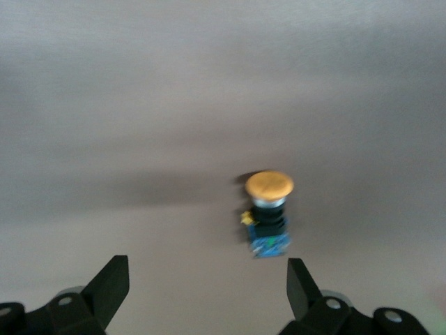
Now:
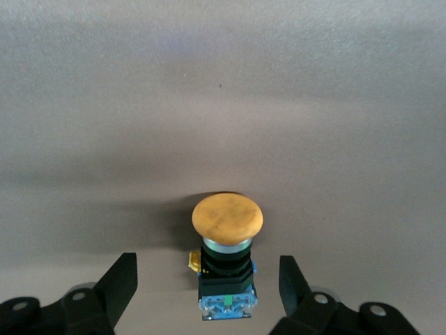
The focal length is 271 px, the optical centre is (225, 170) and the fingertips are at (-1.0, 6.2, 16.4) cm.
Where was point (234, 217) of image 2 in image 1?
[273, 184]
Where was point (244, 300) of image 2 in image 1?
[281, 241]
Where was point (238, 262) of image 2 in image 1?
[277, 214]
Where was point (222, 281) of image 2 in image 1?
[266, 228]
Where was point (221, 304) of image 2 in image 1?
[266, 245]
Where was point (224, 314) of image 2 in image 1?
[268, 253]
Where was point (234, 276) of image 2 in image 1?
[274, 224]
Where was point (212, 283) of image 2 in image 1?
[259, 230]
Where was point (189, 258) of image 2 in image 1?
[239, 219]
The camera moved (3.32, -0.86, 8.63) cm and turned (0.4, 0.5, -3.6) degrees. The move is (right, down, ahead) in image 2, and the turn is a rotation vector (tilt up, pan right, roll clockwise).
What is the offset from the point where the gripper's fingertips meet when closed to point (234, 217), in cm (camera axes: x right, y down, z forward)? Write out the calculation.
In image 1: (273, 184)
Lens distortion: small
Without the rotation = (273, 184) rotated by (-0.4, -0.5, 3.6) degrees = (270, 189)
Disparity in x = 270 - 234 = 36 px
Pixels from centre = 270 - 225 = 45 px
Depth = (focal length * move right - pixels from centre * move ahead) / disparity = (271 * 3.32 - 45 * 8.63) / 36 = (899.72 - 388.35) / 36 = 511.37 / 36 = 14.2 cm
Right of the camera = (x - centre x) * depth / focal length = (234 - 225) * 14.2 / 271 = 0.5 cm
Down from the camera = (y - centre y) * depth / focal length = (217 - 170) * 14.2 / 271 = 2.5 cm
Offset = (right, down, depth) - fingertips = (0.5, 2.5, 14.2) - (-1.0, 6.2, 16.4) = (1.5, -3.7, -2.2) cm
Would closing now pinch that exact spot? no
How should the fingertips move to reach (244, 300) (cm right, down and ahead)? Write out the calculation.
In image 1: (281, 241)
Lens distortion: small
Without the rotation = (281, 241) rotated by (-0.4, -0.5, 3.6) degrees = (274, 246)
Disparity in y = 246 - 300 = -54 px
Pixels from centre = 246 - 170 = 76 px
Depth = (focal length * move down - pixels from centre * move ahead) / disparity = (271 * (-0.86) - 76 * 8.63) / (-54) = (-233.06 - 655.88) / (-54) = -888.94 / (-54) = 16.5 cm
Right of the camera = (x - centre x) * depth / focal length = (244 - 225) * 16.5 / 271 = 1.2 cm
Down from the camera = (y - centre y) * depth / focal length = (300 - 170) * 16.5 / 271 = 7.9 cm
Offset = (right, down, depth) - fingertips = (1.2, 7.9, 16.5) - (-1.0, 6.2, 16.4) = (2.2, 1.7, 0.1) cm
Would closing now pinch that exact spot? maybe
